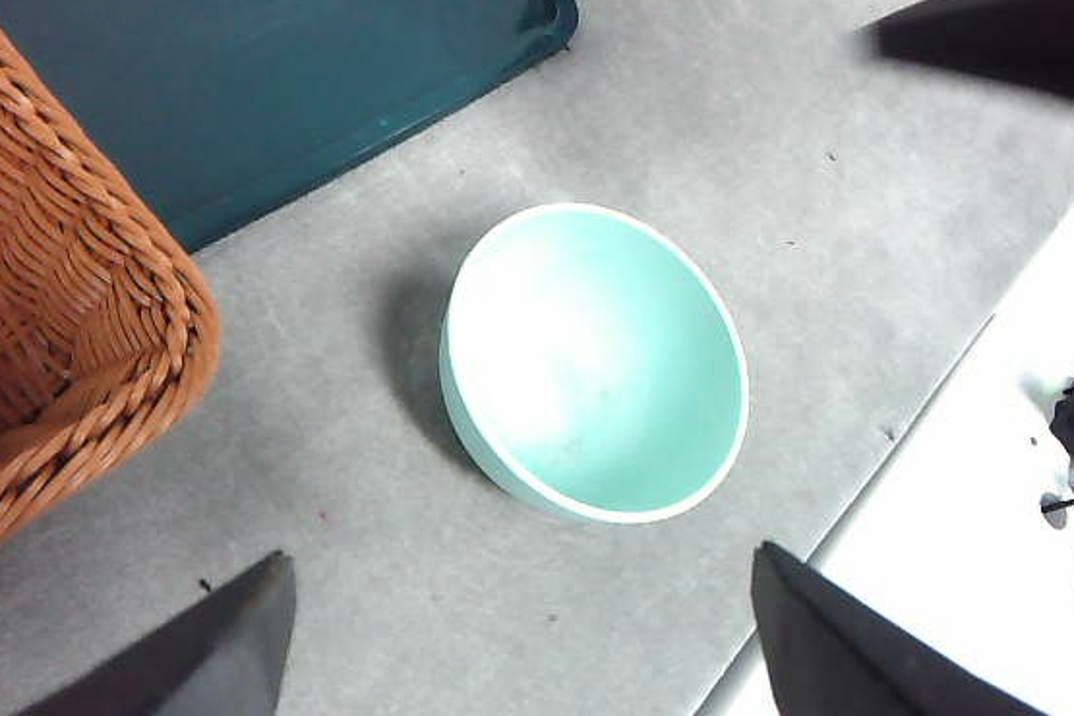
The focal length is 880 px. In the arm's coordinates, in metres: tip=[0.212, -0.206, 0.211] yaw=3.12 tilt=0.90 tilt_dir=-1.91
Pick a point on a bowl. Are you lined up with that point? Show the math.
Bowl: pixel (596, 362)
Where the gripper would land, going straight down: (315, 712)
Gap right in the picture ≈ 0.104 m
Gap up in the picture ≈ 0.142 m
Picture right, in the arm's axes = (cos(yaw), sin(yaw)) = (cos(3.12), sin(3.12)) = (-1.000, 0.022)
Picture up, in the arm's axes = (-sin(yaw), cos(yaw)) = (-0.022, -1.000)
Move = gap right × picture right + gap up × picture up = 0.104 × (-1.000, 0.022) + 0.142 × (-0.022, -1.000) = (-0.107, -0.140) m
Target = tip + move = (0.212, -0.206) + (-0.107, -0.140) = (0.105, -0.346) m
Distance to move = √((-0.107)² + (-0.140)²) = 0.176 m
Lined up (within 0.02 m)? 0.176 ≥ 0.02, so no
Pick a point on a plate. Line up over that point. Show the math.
Plate: pixel (221, 31)
Where the gripper would land, going straight down: (315, 712)
Gap right in the picture ≈ -0.067 m
Gap up in the picture ≈ 0.249 m
Picture right, in the arm's axes = (cos(yaw), sin(yaw)) = (cos(3.12), sin(3.12)) = (-1.000, 0.022)
Picture up, in the arm's axes = (-sin(yaw), cos(yaw)) = (-0.022, -1.000)
Move = gap right × picture right + gap up × picture up = -0.067 × (-1.000, 0.022) + 0.249 × (-0.022, -1.000) = (0.062, -0.250) m
Target = tip + move = (0.212, -0.206) + (0.062, -0.250) = (0.274, -0.456) m
Distance to move = √(0.062² + (-0.250)²) = 0.258 m
Lined up to begin with (within 0.02 m)? 0.258 ≥ 0.02, so no
